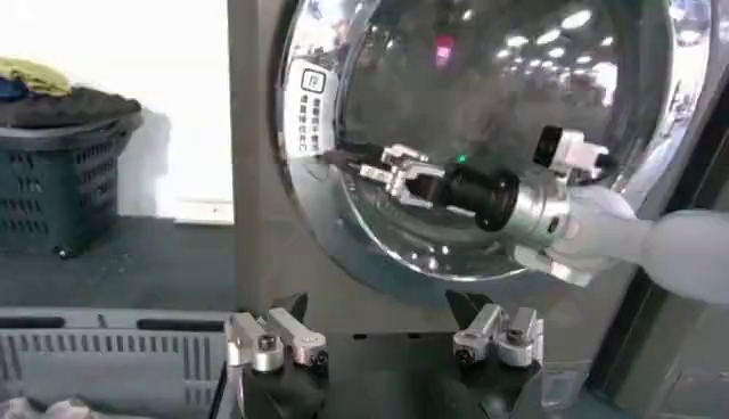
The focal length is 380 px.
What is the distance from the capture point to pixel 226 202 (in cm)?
82.7

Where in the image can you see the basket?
(63, 159)

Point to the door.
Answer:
(490, 125)
